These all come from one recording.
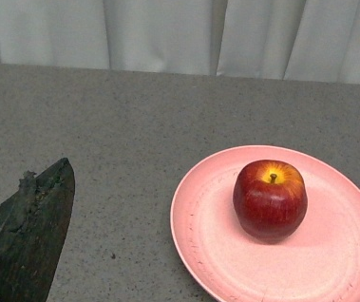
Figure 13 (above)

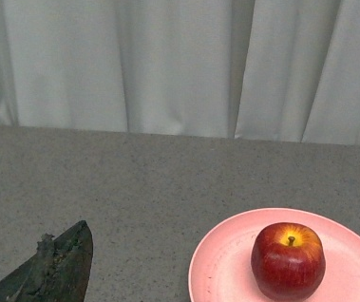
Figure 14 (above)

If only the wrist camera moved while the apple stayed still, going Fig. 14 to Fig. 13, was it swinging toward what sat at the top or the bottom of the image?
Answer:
the bottom
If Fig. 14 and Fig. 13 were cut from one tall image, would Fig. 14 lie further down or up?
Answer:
up
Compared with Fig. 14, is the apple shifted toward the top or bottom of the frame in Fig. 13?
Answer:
top
